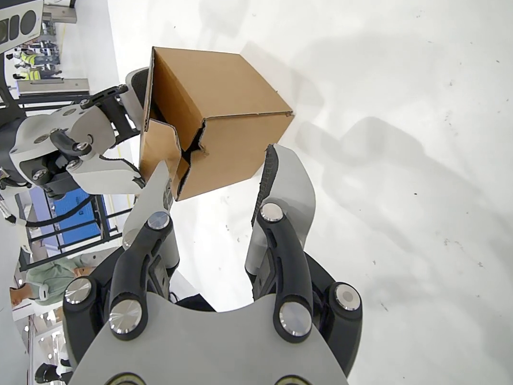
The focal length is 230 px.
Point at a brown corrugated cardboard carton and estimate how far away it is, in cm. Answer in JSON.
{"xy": [213, 115], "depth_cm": 12.7}
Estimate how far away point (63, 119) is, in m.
0.18
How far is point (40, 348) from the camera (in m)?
3.99
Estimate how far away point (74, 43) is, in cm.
396.2
